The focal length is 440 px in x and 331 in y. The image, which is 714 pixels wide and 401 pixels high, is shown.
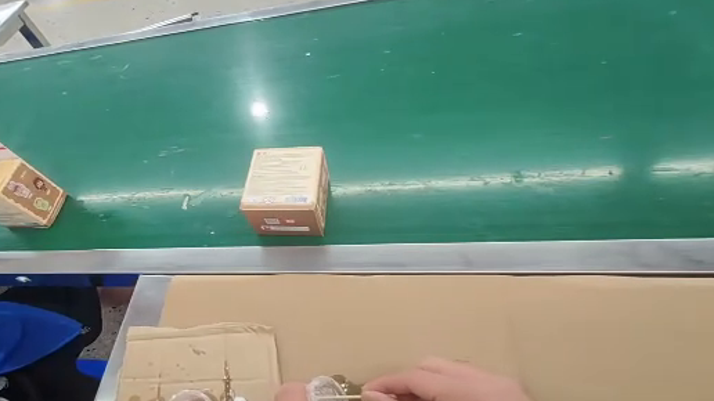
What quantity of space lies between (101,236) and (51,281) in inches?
9.19

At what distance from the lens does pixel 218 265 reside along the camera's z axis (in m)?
0.44

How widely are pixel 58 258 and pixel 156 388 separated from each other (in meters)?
0.26

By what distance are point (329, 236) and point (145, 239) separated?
0.21 metres

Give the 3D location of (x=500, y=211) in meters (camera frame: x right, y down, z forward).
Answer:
(0.132, 0.015, 0.491)

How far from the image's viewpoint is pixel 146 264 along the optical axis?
448 mm

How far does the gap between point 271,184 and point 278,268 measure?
0.11 m

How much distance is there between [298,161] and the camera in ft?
1.47

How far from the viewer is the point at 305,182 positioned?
433 millimetres

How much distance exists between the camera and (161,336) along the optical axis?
375mm

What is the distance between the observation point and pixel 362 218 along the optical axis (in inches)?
19.04

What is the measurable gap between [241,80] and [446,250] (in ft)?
1.42

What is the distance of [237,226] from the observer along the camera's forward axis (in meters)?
0.48

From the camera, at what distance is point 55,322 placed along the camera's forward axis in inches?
23.84

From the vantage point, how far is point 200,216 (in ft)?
1.60

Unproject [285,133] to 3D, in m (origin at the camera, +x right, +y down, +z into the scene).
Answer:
(-0.091, -0.113, 0.563)

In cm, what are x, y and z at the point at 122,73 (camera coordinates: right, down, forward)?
(-39.9, -29.8, 69.8)
